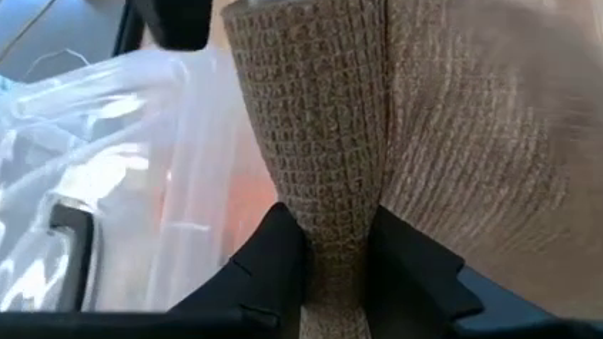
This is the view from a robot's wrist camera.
How much is the distance from the point at column 37, row 291 to the point at column 243, row 57 in metres? Number only.
Answer: 0.183
what depth is the point at column 292, row 61 at
Use metres. Number only.
Answer: 0.080
Which would the camera see as farther away: the point at column 99, row 32 or the point at column 4, row 0?
Answer: point at column 4, row 0
What's the range from the camera to the point at column 243, row 57 in metres? Number only.
Answer: 0.083
Estimate depth: the point at column 73, row 155. Use metres. Number only.
Answer: 0.231
